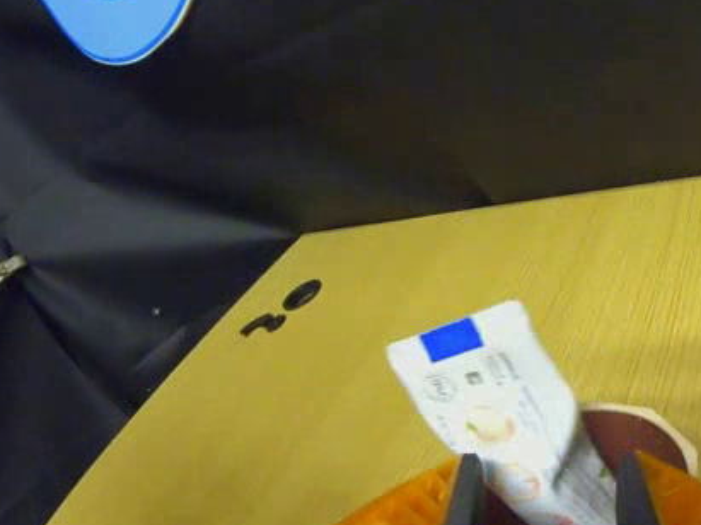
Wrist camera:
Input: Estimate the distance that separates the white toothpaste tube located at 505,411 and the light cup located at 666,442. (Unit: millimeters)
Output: 61 millimeters
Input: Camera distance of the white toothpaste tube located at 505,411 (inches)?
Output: 5.1 inches
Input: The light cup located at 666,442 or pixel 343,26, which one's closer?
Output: the light cup located at 666,442
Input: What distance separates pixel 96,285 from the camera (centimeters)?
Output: 91.3 centimeters
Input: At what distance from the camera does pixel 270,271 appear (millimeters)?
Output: 768 millimeters
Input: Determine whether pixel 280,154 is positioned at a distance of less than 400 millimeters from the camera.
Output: no
